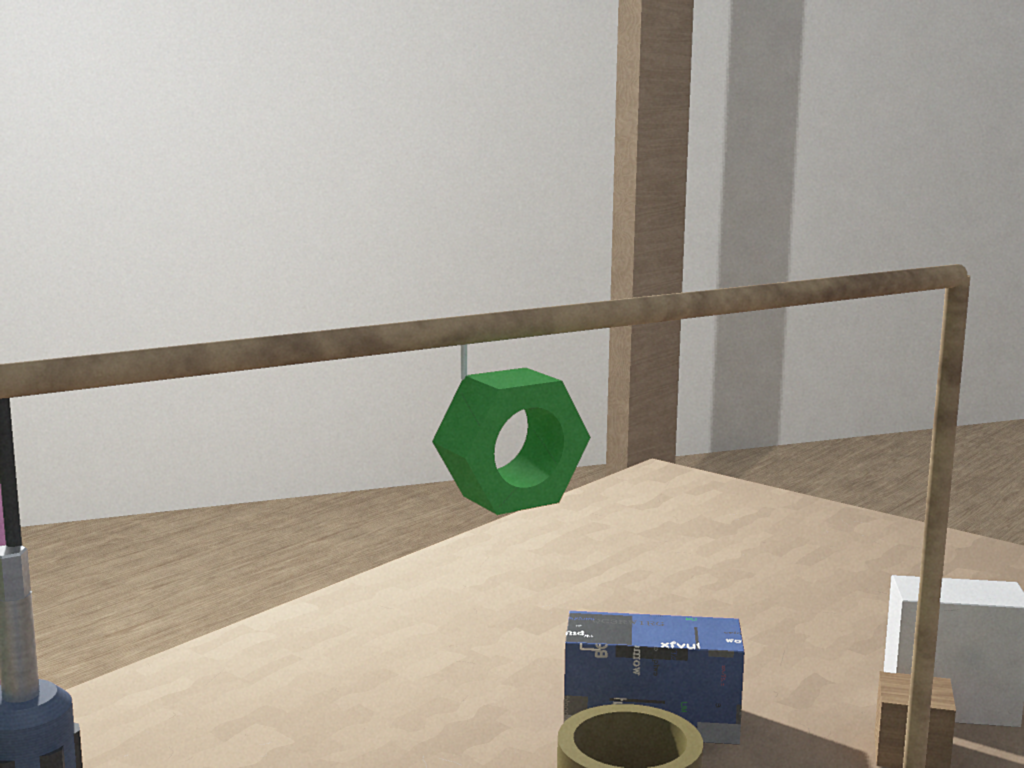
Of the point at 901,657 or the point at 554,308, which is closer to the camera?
the point at 554,308

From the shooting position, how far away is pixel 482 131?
3401 mm

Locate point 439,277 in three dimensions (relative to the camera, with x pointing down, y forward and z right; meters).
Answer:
(-0.278, 3.449, -0.189)

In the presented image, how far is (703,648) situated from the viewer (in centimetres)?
95.9

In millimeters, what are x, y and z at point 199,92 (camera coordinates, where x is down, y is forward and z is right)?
(-690, 3131, -740)

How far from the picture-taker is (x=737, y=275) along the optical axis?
3767 millimetres

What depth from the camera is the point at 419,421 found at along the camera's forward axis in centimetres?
352.2

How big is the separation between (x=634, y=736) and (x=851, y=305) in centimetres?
317.9

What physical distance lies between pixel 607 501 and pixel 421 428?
2.05m

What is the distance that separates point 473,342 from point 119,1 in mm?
2965

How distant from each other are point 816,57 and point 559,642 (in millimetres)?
2912

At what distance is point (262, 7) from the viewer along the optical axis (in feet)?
10.29

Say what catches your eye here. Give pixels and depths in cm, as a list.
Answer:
- box (658, 667): 96.4 cm

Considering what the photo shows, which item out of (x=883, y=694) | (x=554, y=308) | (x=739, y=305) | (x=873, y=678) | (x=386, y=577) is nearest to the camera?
(x=554, y=308)

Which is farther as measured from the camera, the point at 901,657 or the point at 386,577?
the point at 386,577

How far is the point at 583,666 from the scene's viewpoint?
0.97 meters

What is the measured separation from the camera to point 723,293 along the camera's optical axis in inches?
14.48

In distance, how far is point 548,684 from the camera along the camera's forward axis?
1.06 metres
